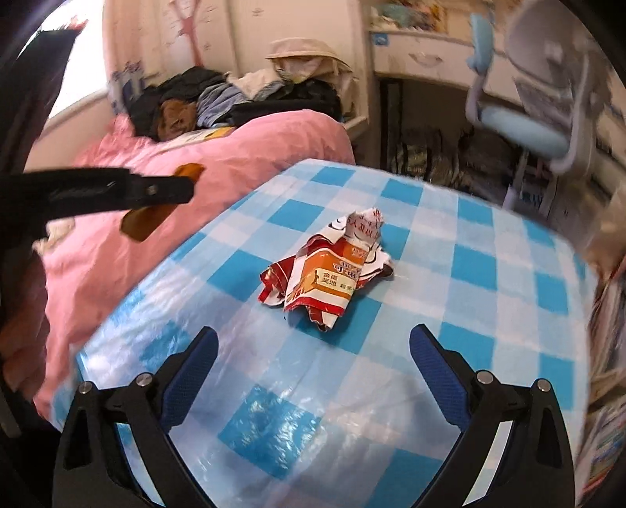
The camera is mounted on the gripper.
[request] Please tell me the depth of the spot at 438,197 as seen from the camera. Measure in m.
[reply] 0.314 metres.
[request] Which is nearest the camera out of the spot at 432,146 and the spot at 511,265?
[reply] The spot at 511,265 is closest.
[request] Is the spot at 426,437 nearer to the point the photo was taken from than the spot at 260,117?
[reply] Yes
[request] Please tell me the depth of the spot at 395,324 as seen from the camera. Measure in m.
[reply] 0.190 metres, roughly.
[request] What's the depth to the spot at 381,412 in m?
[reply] Estimated at 0.141 metres.
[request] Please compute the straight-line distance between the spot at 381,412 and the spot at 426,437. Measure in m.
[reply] Around 0.040 metres.
